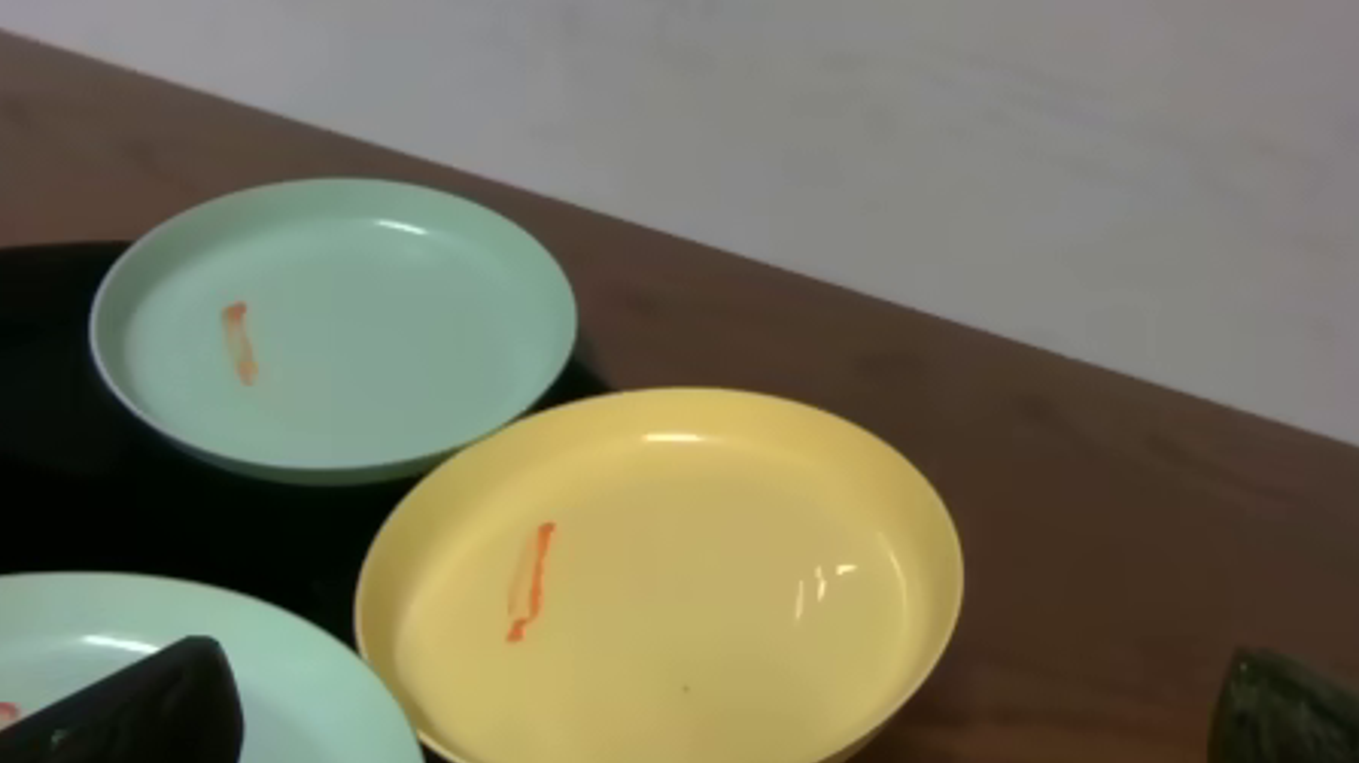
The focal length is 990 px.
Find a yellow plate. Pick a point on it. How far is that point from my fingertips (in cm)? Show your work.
Where the fingertips would meet: pixel (709, 732), depth: about 9.5 cm
Yellow plate: pixel (664, 585), depth: about 33.0 cm
Forward = object depth - fingertip depth = 33.0 - 9.5 = 23.5 cm
Right of the fingertips: about -1.6 cm
Down from the fingertips: about 3.7 cm
Distance = sqrt(forward^2 + right^2 + down^2) = sqrt(23.5^2 + (-1.6)^2 + 3.7^2) = 23.8 cm
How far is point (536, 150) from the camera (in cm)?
61.4
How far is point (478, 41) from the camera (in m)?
0.589
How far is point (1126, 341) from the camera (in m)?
0.586
